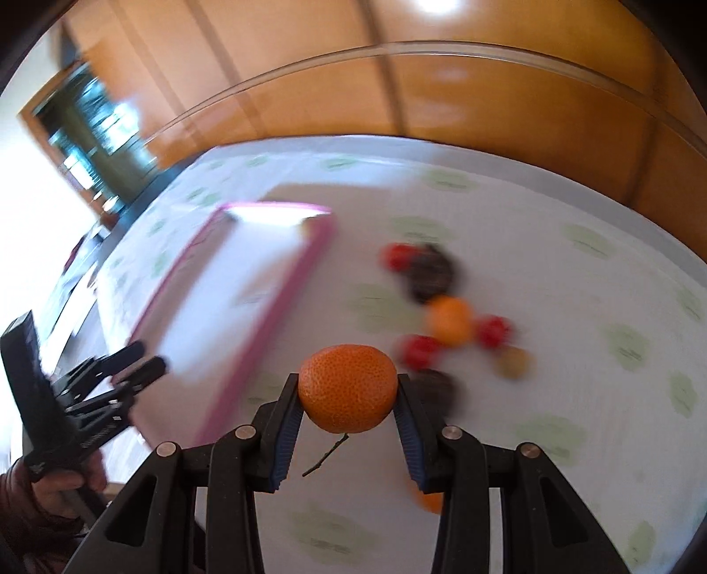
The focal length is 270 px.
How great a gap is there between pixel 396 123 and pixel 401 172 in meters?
0.143

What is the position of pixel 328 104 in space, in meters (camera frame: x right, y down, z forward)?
(-0.035, -0.372, 0.394)

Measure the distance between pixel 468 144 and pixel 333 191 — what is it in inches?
8.72

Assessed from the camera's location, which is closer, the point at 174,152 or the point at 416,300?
the point at 416,300

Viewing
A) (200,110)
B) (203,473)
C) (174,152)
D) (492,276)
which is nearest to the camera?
(203,473)

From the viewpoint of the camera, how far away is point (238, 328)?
0.255m

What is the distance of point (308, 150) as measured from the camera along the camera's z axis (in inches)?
16.44

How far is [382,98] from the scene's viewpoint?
33.7cm

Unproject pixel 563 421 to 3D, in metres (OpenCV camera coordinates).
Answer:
(0.159, 0.084, 0.141)

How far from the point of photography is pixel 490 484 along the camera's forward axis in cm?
6.3

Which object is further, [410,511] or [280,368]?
[280,368]

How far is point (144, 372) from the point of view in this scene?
169 millimetres

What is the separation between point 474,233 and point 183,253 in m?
0.352

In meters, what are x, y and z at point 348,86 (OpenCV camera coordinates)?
(0.000, -0.369, 0.342)

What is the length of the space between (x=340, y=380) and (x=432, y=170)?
1.016 ft

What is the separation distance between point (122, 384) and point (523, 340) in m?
0.317

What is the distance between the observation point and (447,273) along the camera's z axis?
0.196 m

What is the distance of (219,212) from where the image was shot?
34.1 centimetres

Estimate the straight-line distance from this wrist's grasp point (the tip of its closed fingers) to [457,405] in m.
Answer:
0.095

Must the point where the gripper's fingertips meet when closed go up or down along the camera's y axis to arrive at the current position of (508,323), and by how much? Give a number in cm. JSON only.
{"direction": "up", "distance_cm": 2.4}

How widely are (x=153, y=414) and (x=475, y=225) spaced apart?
40.6 cm

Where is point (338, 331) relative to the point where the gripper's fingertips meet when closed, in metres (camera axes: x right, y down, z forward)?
(-0.010, -0.016, 0.101)

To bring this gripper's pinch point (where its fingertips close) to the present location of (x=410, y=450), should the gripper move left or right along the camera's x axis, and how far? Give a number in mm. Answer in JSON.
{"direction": "right", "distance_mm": 20}

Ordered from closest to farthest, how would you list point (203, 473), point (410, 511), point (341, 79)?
point (203, 473), point (410, 511), point (341, 79)

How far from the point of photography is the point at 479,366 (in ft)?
0.601

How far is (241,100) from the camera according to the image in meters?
0.472

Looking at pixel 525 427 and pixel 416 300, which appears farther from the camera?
pixel 416 300
